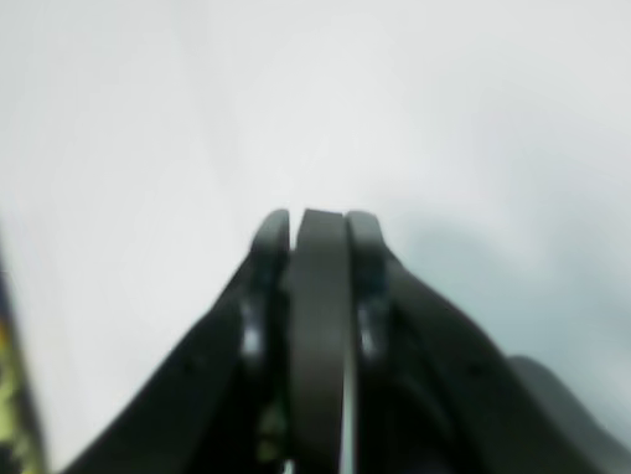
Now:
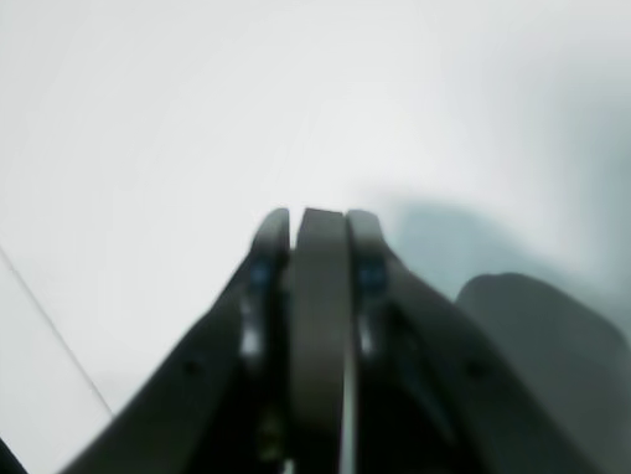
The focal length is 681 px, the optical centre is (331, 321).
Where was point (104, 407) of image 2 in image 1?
out of view
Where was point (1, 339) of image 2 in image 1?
hidden
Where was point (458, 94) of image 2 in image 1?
out of view
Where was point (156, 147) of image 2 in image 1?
[472, 259]
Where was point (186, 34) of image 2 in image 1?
[546, 166]
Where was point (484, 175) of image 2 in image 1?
out of view
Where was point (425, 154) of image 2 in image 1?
out of view
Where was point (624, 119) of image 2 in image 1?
out of view
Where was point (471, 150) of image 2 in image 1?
out of view
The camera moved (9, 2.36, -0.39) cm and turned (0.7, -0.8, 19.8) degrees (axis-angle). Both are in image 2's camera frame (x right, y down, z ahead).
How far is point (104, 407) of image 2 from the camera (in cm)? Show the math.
Match in image 1: out of view, so can't triangulate
Depth by eye ≈ 21.9 cm
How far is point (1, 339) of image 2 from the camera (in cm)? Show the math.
Match in image 1: hidden, so can't triangulate
Depth by eye ≈ 23.2 cm
